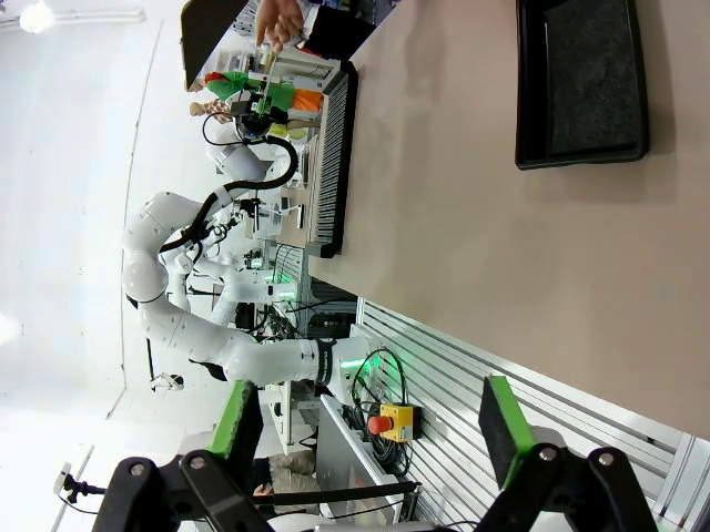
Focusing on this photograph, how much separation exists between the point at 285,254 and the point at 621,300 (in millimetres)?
2538

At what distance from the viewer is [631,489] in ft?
0.229

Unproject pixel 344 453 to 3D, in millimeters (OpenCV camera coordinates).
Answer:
(-36, 523, 1086)

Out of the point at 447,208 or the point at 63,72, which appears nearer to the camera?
the point at 447,208

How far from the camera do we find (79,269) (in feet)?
15.211

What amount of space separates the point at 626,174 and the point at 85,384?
653.1 centimetres

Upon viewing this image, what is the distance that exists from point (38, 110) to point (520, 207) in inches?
245.25

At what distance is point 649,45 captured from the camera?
0.211 meters

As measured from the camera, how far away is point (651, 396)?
0.216m

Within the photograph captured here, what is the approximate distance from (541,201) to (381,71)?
0.553 metres

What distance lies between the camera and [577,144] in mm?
286

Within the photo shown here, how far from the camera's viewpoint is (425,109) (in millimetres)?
568

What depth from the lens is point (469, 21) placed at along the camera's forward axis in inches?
17.72

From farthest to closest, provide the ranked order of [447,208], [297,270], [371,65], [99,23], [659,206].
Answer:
[99,23] > [297,270] > [371,65] > [447,208] > [659,206]

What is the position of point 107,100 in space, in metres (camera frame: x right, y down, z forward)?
(-3.379, -2.361, 4.298)

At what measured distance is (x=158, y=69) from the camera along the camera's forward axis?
4.443m

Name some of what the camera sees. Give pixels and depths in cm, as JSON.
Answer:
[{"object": "tray", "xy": [576, 83], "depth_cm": 28.0}]

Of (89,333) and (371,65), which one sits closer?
(371,65)
